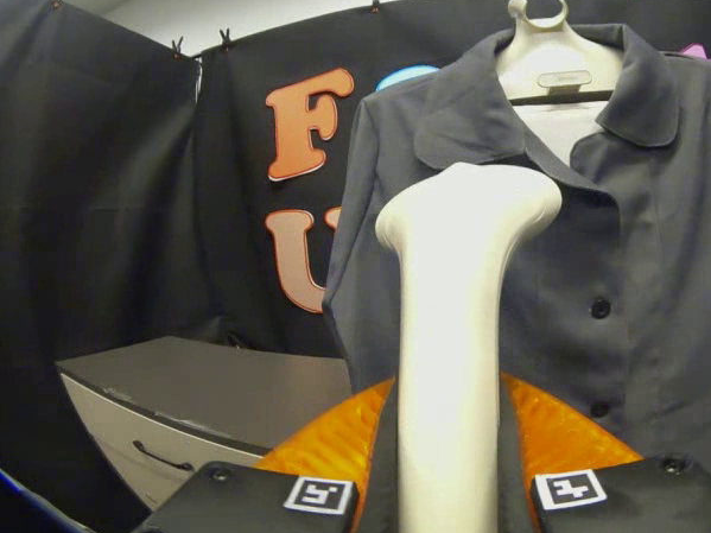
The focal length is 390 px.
what is distance of pixel <171, 188> to the camera
=> 112.1 cm
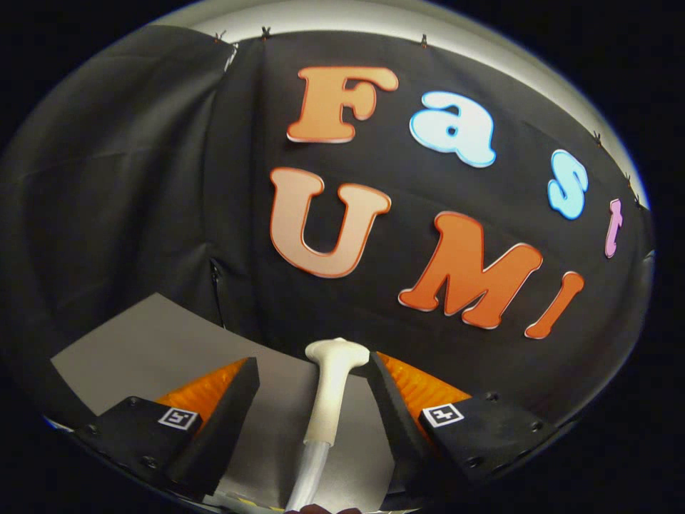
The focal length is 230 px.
what is distance of pixel <249, 186> to the camera
=> 62.9 cm
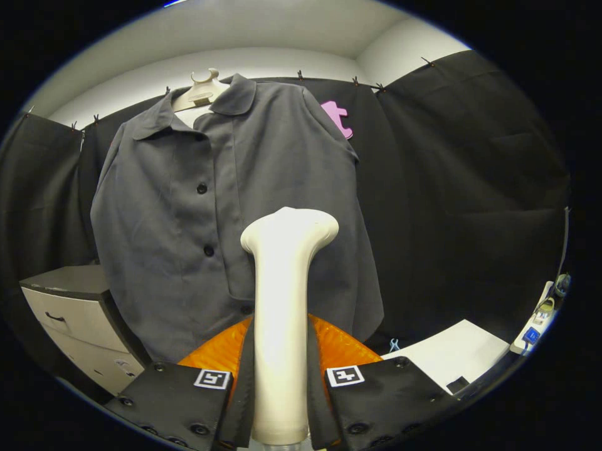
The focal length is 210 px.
what is distance of pixel <228, 145> to the camera
=> 29.1 cm
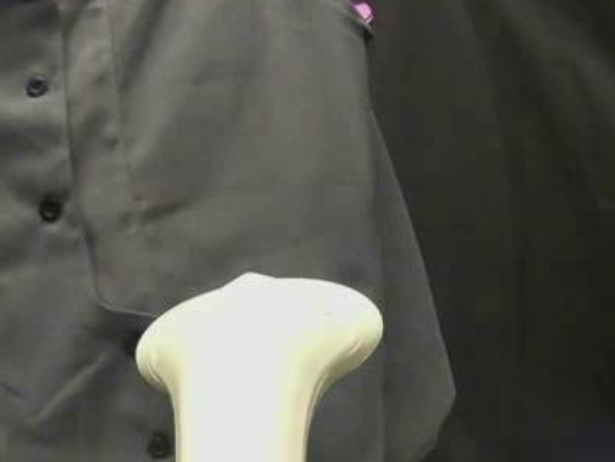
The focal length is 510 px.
what is distance of pixel <79, 443> to the camera
=> 30.2 cm
